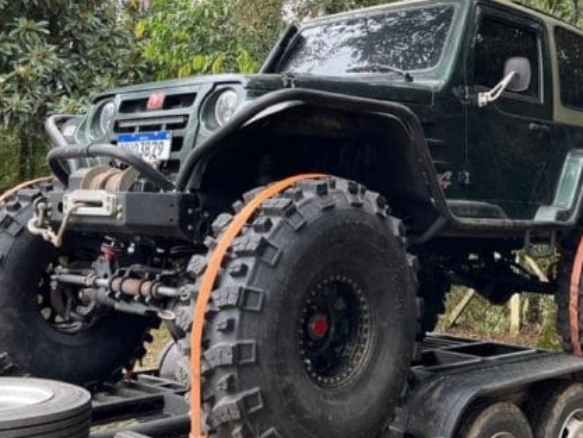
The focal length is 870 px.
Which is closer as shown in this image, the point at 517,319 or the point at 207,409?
the point at 207,409

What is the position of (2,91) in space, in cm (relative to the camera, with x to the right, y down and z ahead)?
(-306, -136, 943)

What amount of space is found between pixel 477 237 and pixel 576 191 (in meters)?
0.73

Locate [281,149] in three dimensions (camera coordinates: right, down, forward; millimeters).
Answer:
(-43, -318, 3941)

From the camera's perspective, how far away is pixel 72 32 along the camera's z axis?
10397mm

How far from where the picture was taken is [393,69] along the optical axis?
4452mm

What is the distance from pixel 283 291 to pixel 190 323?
0.35 m

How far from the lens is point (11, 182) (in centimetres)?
1288

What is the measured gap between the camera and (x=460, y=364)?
457 cm

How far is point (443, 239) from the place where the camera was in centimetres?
495

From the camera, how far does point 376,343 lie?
11.4 ft

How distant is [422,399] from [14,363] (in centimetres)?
200

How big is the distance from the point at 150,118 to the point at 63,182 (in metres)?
0.87

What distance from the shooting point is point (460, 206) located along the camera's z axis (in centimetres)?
425

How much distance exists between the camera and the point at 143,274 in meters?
4.06

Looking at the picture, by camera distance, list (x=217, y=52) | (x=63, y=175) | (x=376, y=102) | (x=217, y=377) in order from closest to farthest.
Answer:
(x=217, y=377) → (x=376, y=102) → (x=63, y=175) → (x=217, y=52)

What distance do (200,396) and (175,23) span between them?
7.01 m

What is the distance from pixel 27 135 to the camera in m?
10.7

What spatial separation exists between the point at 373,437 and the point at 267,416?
60 centimetres

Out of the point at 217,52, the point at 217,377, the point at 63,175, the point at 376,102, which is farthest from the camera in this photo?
the point at 217,52

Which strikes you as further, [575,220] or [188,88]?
[575,220]

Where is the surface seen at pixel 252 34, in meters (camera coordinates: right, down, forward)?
(-0.43, -2.06, 9.66)

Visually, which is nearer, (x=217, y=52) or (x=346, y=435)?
(x=346, y=435)
